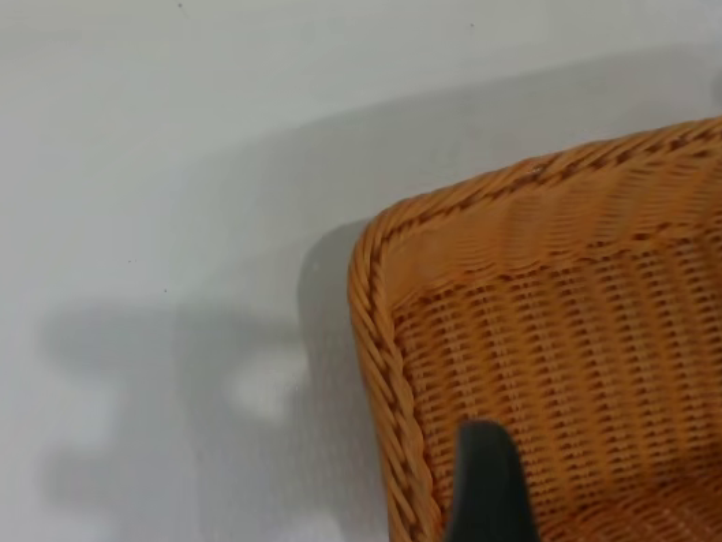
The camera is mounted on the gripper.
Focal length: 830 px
> What's the distance from my viewpoint to the basket at (591, 307)?
~16.8 inches.
> Tell me the distance between the spot at (576, 365) and the basket at (591, 307).
~1.2 inches.
> How far does the camera sit from the spot at (576, 365)?
~16.6 inches.
> If I'm looking through this camera, how far away is the spot at (0, 8)?
~15.9 inches.
> does the camera sit more than 40 inches from the spot at (126, 306)
No.
> How far does the spot at (0, 8) sit from the spot at (638, 268)?
~13.4 inches.
> For the log: distance between the spot at (126, 306) and the spot at (606, 441)?
~9.7 inches.
